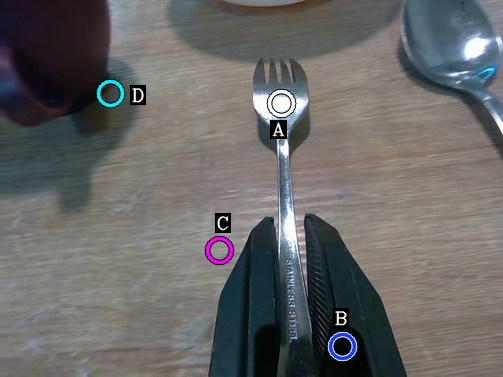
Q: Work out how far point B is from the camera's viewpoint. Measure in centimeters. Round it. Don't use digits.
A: Seven centimetres.
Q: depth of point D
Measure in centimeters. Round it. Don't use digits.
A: Seventeen centimetres.
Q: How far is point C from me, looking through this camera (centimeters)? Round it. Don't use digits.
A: Twelve centimetres.
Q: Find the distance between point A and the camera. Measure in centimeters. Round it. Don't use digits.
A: Fourteen centimetres.
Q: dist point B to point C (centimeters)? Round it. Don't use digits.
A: Six centimetres.
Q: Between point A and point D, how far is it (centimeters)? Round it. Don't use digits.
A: Ten centimetres.
